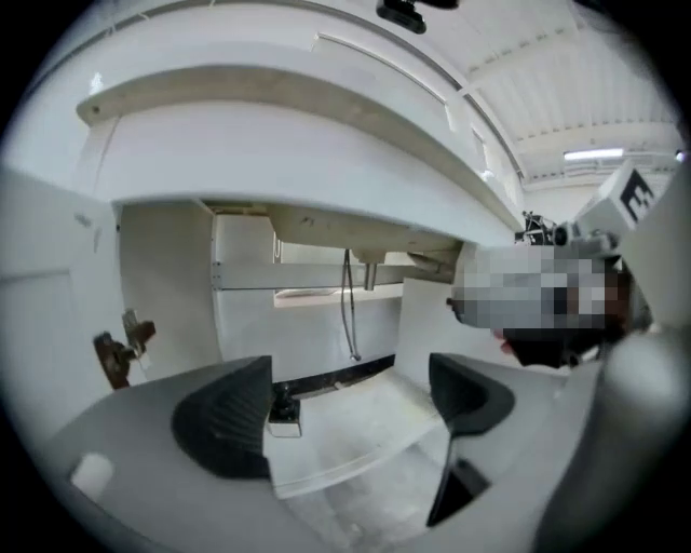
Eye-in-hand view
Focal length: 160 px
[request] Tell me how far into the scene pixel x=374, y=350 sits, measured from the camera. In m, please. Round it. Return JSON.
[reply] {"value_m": 0.79}
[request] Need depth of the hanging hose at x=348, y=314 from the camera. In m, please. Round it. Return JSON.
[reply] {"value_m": 0.65}
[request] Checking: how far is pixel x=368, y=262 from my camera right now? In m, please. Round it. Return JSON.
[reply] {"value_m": 0.44}
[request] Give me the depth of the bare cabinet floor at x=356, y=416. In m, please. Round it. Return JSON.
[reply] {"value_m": 0.35}
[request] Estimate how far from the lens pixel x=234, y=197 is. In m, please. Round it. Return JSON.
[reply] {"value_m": 0.10}
